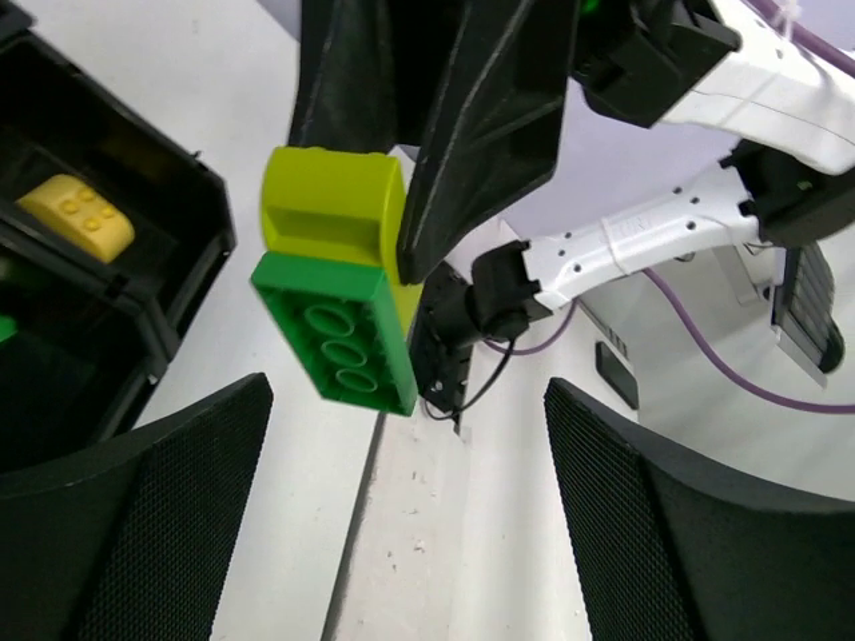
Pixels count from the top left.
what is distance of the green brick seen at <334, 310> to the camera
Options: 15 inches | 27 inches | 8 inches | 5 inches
5 inches
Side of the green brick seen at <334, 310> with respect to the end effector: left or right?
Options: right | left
left
